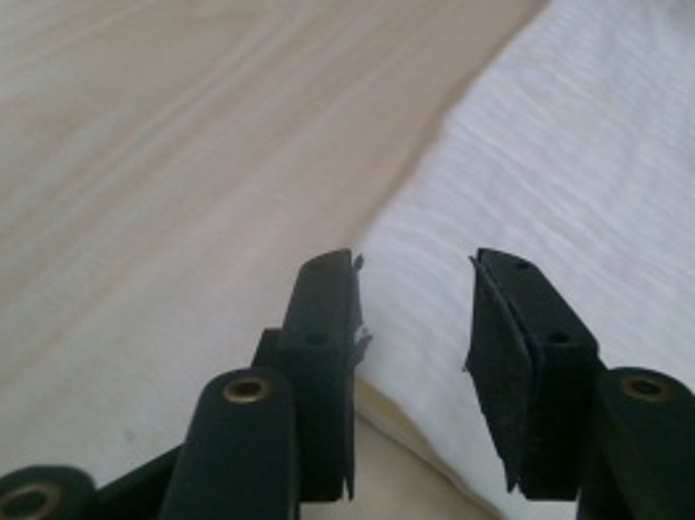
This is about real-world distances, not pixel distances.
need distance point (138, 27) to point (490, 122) ~13.1cm
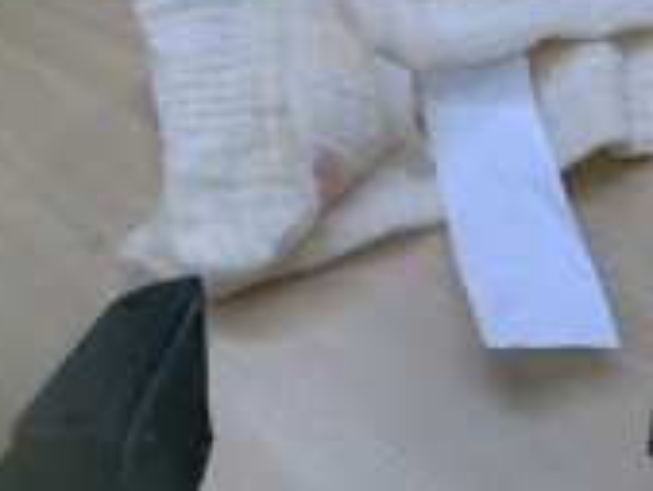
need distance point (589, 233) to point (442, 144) ~4.5cm
